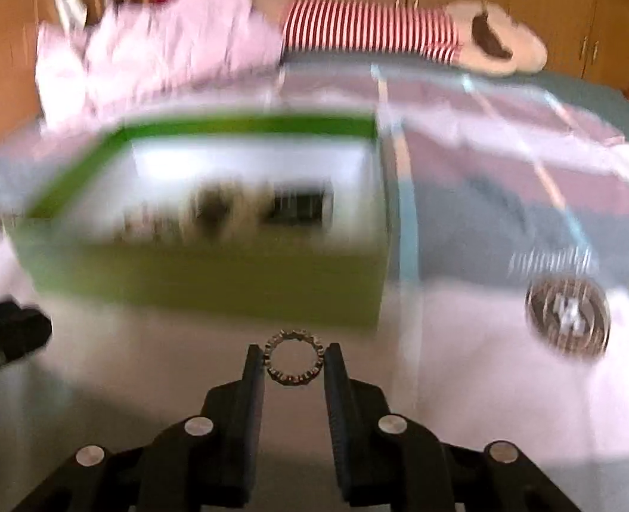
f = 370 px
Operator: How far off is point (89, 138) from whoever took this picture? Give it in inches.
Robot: About 19.8 in
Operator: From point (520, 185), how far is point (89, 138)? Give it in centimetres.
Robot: About 63.0 cm
